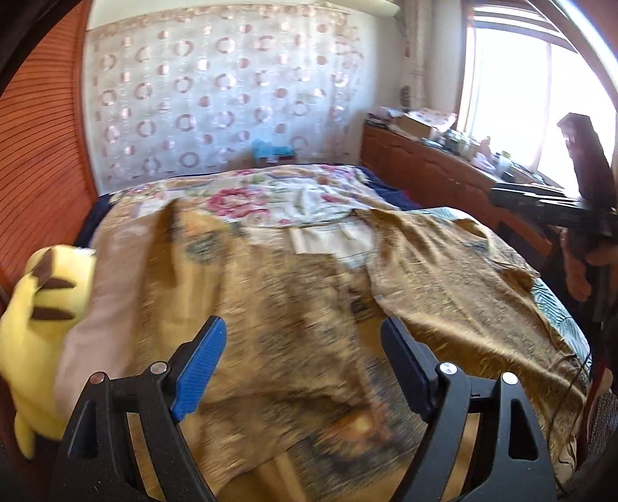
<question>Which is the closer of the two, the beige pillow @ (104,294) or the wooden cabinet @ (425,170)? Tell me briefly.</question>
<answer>The beige pillow is closest.</answer>
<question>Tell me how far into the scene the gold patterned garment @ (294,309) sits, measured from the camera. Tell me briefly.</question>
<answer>That's 21.7 centimeters.</answer>
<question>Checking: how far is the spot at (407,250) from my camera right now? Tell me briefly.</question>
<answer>I'd estimate 30.9 centimeters.</answer>
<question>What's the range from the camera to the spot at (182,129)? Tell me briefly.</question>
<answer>About 143.9 centimeters.</answer>
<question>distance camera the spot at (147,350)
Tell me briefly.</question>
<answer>Depth: 14.6 centimeters.</answer>
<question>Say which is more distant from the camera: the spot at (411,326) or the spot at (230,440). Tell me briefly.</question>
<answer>The spot at (411,326) is the more distant one.</answer>
